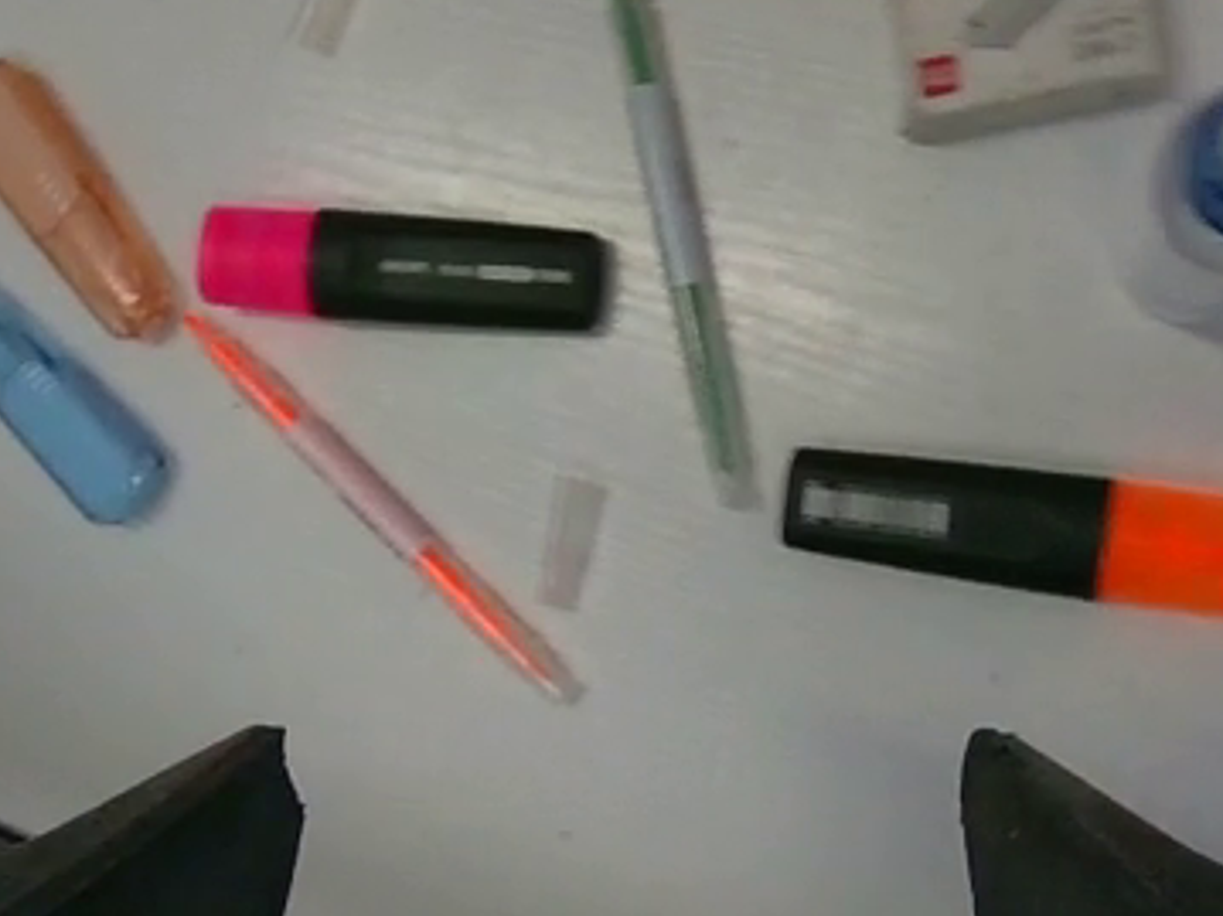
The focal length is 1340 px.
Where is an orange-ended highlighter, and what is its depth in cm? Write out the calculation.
Location: (999, 526)
Opposite edges: (1018, 587), (1033, 472)
Size in pixels = sqrt((1033 - 1018)^2 + (587 - 472)^2) = 116 px
Actual size ≈ 2.5 cm
Distance from the camera = focal length * actual size / size in pixels = 1340 * 2.5 / 116 = 28.9 cm
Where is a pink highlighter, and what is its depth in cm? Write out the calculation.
Location: (274, 260)
Opposite edges: (398, 320), (407, 215)
Size in pixels = sqrt((407 - 398)^2 + (320 - 215)^2) = 105 px
Actual size ≈ 2.5 cm
Distance from the camera = focal length * actual size / size in pixels = 1340 * 2.5 / 105 = 31.9 cm
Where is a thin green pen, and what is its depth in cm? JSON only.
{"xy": [659, 134], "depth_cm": 31.6}
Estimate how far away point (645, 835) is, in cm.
33.9
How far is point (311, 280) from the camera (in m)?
0.331
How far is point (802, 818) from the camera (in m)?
0.328
